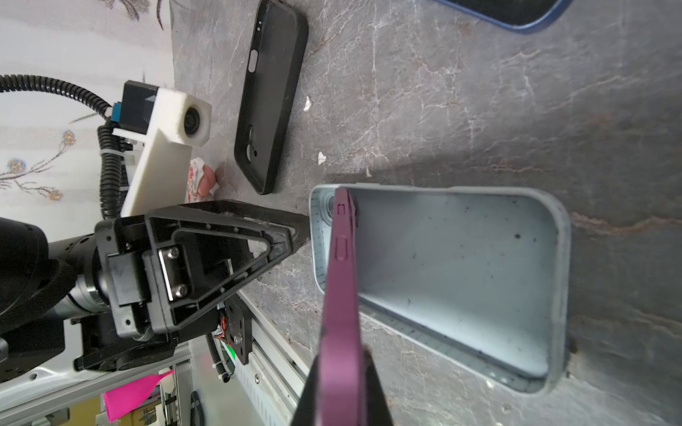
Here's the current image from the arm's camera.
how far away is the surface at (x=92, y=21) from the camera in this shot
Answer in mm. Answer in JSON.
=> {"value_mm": 515}
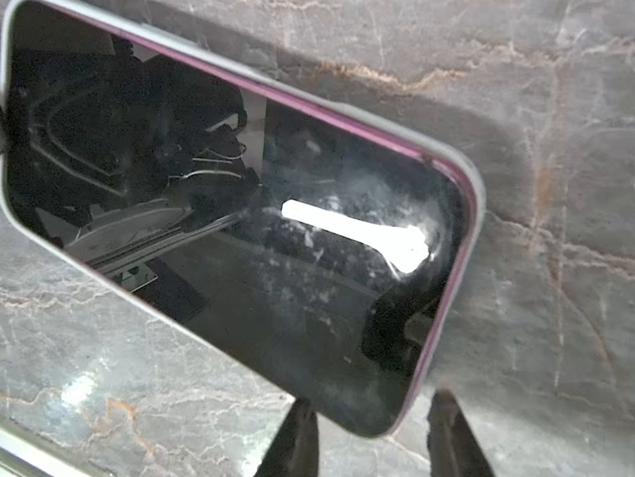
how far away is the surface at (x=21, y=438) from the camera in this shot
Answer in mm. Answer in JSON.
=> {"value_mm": 218}
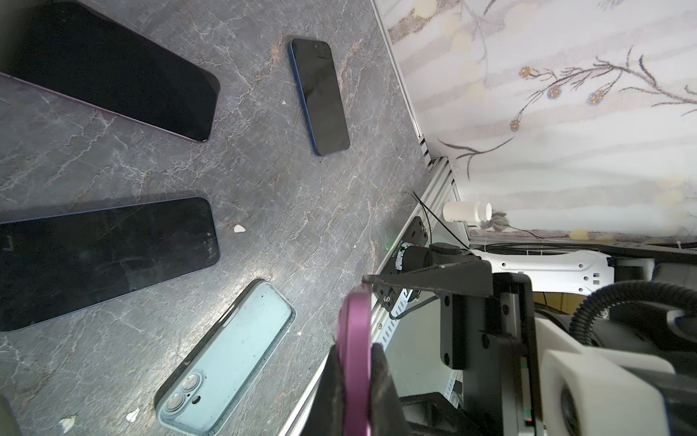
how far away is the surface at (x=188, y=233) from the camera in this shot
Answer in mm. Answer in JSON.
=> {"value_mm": 243}
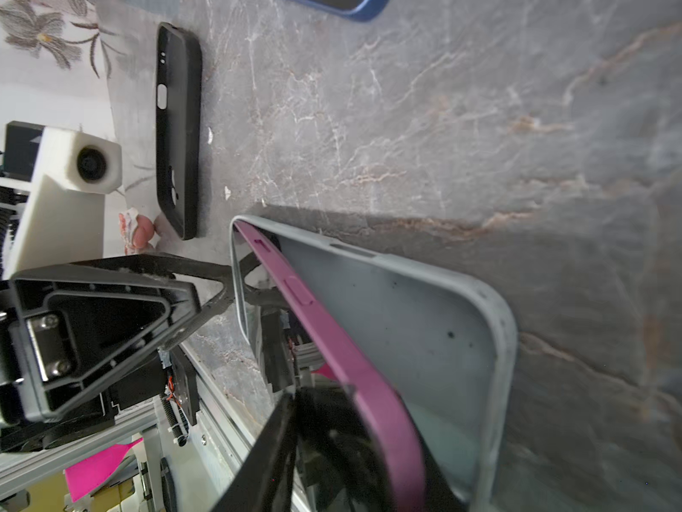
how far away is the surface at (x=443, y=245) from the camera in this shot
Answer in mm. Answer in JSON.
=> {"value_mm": 84}
